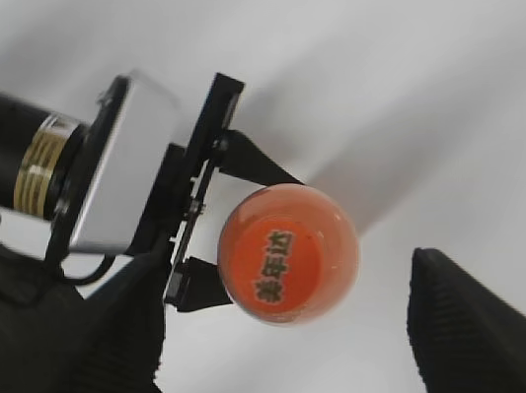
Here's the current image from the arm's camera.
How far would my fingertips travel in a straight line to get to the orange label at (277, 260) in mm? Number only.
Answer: 30
